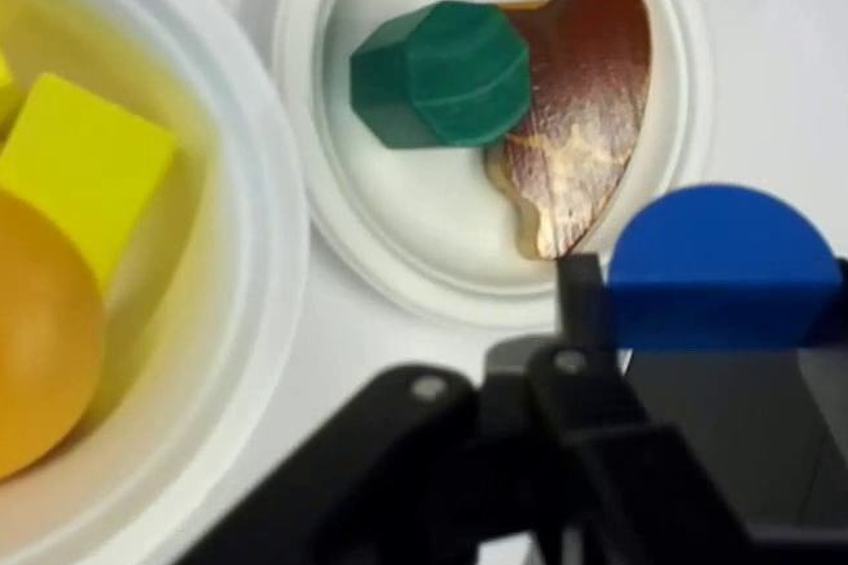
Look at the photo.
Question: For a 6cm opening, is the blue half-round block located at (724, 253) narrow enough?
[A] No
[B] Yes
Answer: [B]

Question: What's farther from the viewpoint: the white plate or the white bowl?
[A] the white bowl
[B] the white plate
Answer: [B]

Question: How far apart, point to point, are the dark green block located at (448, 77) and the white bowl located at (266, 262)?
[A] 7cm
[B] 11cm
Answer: [A]

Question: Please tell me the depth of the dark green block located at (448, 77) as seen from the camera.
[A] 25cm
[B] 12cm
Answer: [A]

